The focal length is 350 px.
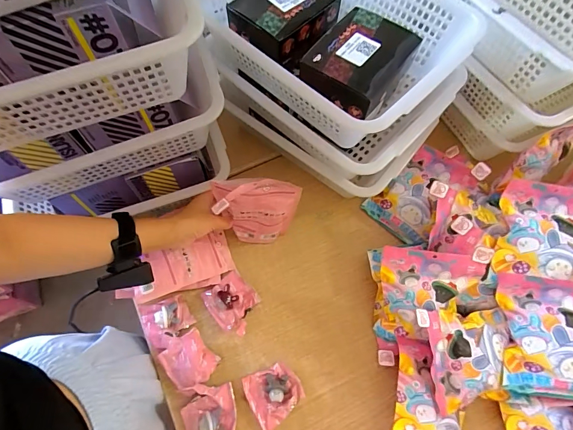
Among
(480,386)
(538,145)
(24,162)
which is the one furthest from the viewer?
(538,145)

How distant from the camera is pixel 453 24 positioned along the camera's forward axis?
51.0 cm

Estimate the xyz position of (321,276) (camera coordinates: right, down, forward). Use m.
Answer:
(0.056, 0.104, 0.592)

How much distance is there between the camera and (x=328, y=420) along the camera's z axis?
505 mm

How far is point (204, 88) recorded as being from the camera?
49.5cm

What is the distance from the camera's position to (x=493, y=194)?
0.603m

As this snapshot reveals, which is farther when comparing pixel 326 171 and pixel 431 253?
pixel 326 171

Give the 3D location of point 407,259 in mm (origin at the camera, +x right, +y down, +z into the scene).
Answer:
(163, 61, 493)

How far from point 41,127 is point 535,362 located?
2.167 feet

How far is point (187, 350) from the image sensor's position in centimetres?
50.0

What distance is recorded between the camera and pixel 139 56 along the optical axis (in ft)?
0.991

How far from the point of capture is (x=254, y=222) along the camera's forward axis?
55.1 cm

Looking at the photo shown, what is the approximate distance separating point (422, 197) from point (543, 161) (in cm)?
17.3

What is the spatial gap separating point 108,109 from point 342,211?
0.415 meters

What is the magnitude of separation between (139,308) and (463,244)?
49.8 cm

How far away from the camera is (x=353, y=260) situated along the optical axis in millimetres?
604

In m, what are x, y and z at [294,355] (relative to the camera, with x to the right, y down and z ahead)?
(0.010, 0.213, 0.531)

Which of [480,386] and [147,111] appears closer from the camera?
[147,111]

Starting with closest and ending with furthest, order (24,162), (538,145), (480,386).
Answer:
(24,162)
(480,386)
(538,145)

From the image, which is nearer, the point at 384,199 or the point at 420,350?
the point at 420,350

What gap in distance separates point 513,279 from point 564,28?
0.318m

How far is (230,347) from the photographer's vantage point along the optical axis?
0.534 meters

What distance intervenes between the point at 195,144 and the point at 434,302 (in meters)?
0.398
